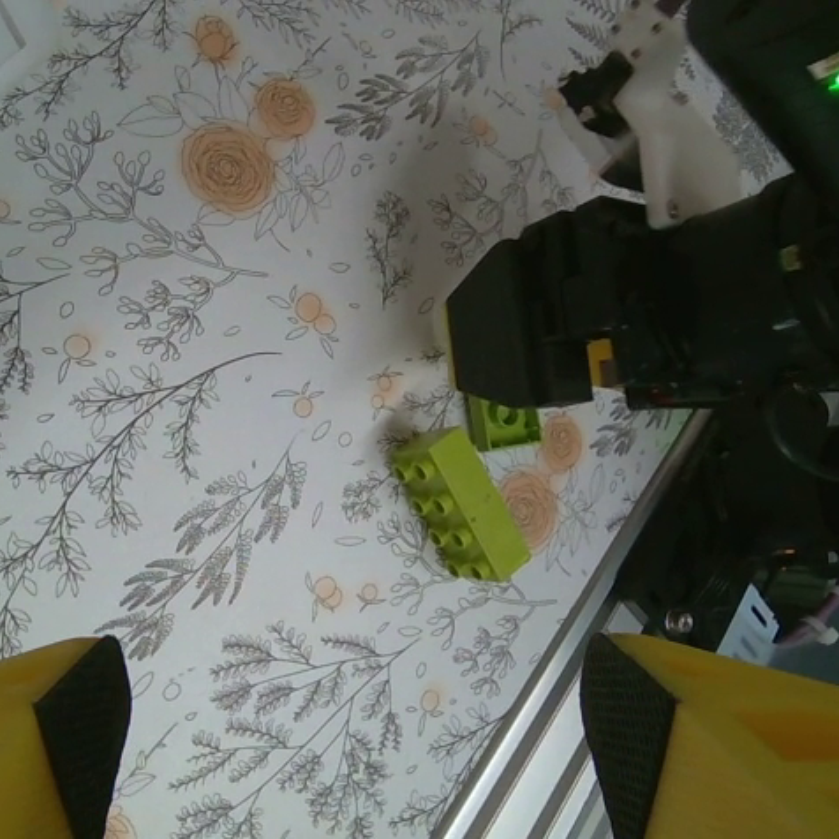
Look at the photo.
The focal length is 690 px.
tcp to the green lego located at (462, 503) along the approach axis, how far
162 millimeters
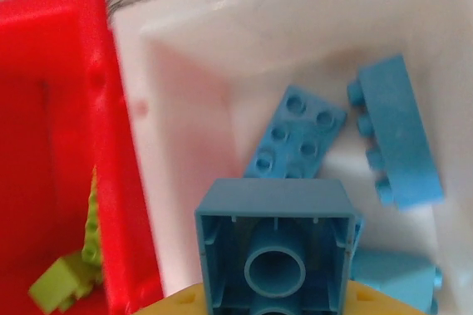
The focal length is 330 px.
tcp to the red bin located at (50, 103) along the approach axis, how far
144 millimeters
